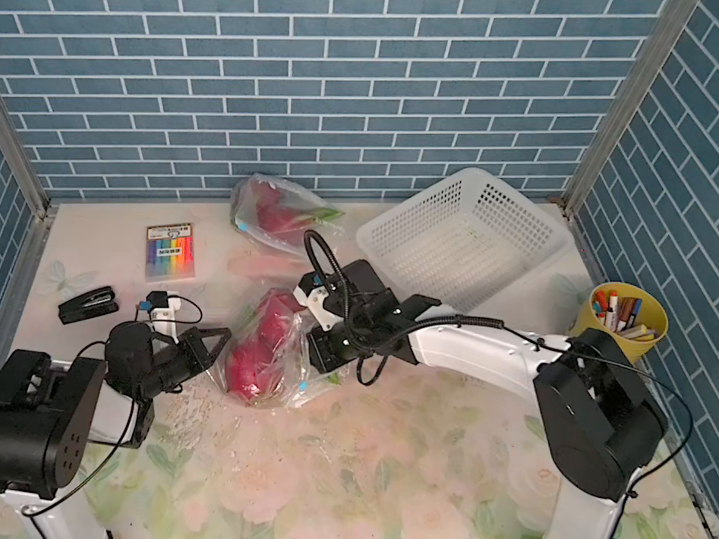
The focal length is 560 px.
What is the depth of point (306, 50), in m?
0.989
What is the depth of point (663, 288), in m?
0.983
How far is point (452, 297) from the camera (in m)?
1.076
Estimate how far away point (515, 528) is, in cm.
82.0
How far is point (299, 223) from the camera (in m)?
1.068
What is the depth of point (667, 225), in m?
0.974
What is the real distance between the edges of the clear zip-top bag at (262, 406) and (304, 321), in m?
0.155
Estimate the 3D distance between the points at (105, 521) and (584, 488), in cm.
64.1
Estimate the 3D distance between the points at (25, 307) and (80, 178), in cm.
31.7
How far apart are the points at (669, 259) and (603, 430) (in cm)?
62.7
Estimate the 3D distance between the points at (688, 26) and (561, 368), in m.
0.753
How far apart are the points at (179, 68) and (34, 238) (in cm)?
51.4
